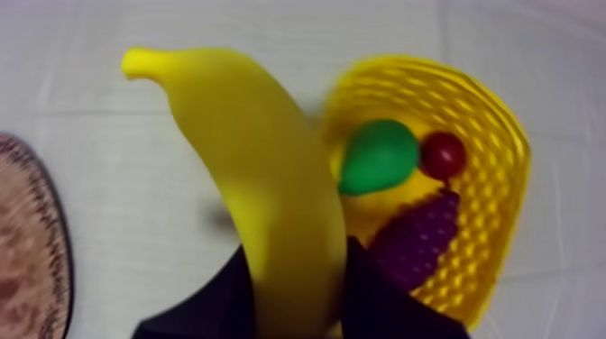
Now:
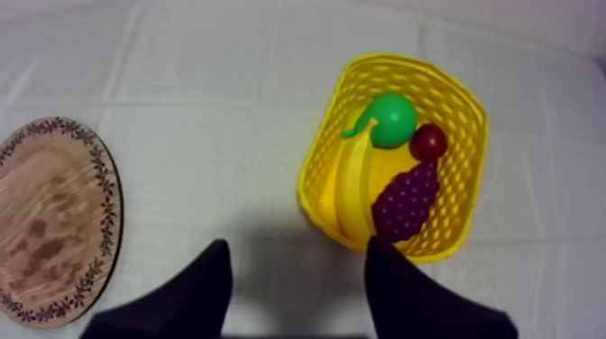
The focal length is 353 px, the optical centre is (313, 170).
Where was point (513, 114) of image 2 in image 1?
[549, 114]
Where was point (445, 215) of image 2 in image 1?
[459, 268]
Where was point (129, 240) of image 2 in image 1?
[84, 283]
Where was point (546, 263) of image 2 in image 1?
[562, 296]
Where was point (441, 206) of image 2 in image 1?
[454, 255]
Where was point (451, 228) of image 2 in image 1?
[464, 291]
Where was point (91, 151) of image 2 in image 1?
[30, 178]
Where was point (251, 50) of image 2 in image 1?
[212, 29]
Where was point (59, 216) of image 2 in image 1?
[10, 253]
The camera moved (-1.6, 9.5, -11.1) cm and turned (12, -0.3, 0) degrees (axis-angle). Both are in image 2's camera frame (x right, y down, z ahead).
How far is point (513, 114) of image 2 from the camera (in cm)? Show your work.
In image 1: (549, 114)
Lens distortion: too large to triangulate
Depth by eye ≈ 47.9 cm
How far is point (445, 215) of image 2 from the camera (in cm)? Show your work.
In image 1: (459, 268)
Lens distortion: too large to triangulate
Depth by eye ≈ 37.3 cm
